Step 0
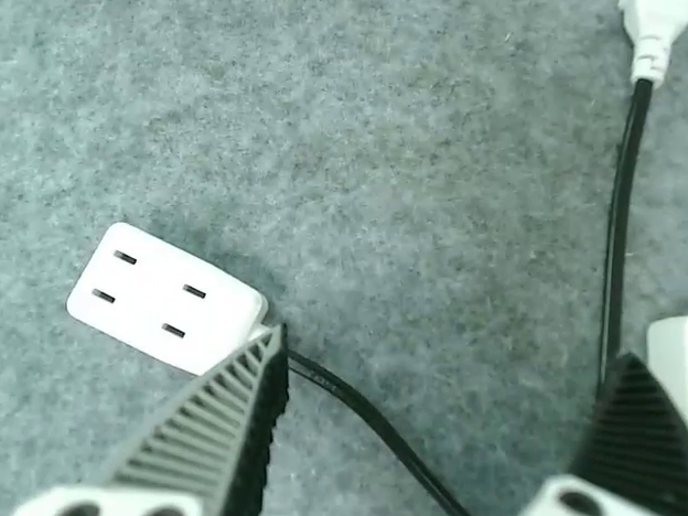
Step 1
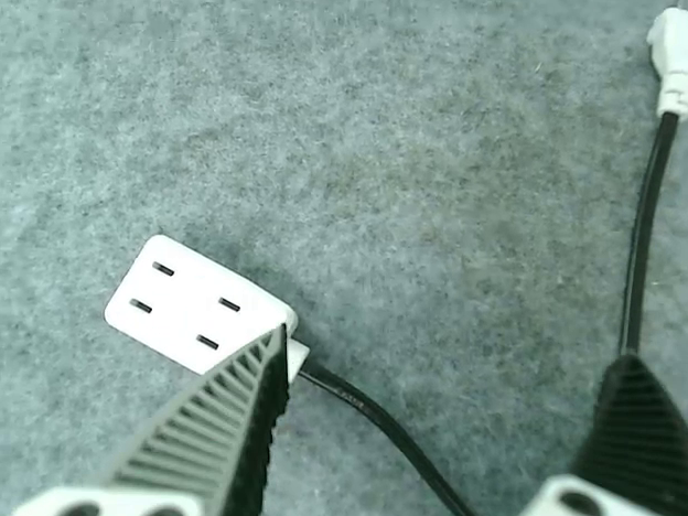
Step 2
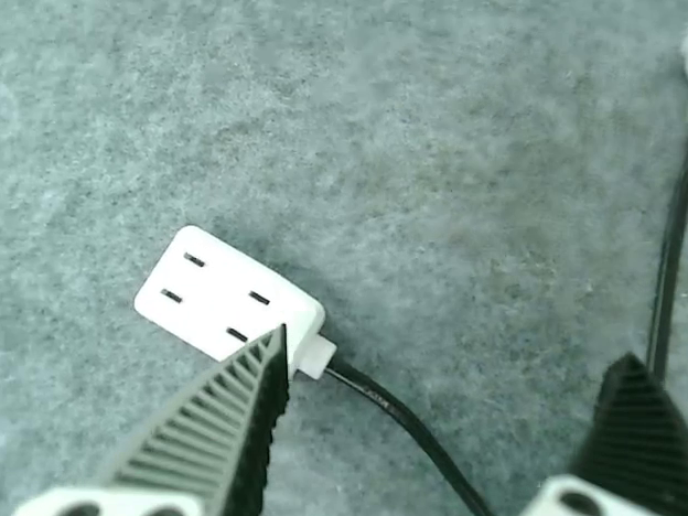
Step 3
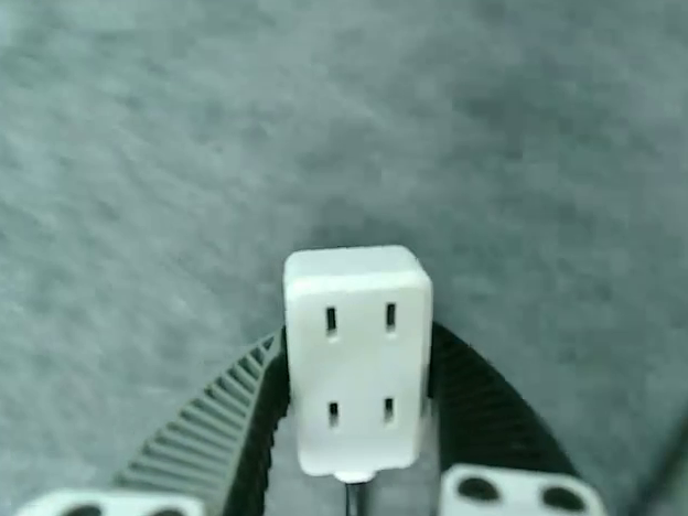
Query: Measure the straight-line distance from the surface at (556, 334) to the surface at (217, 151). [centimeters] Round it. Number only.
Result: 11
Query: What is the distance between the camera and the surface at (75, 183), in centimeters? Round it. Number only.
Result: 14
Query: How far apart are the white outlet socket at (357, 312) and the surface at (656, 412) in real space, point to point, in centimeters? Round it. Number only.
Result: 12
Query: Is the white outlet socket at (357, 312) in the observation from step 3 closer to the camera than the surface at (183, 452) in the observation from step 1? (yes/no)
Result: No.
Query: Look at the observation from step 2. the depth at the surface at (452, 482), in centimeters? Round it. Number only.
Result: 13
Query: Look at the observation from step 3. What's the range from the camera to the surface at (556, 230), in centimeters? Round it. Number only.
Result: 14
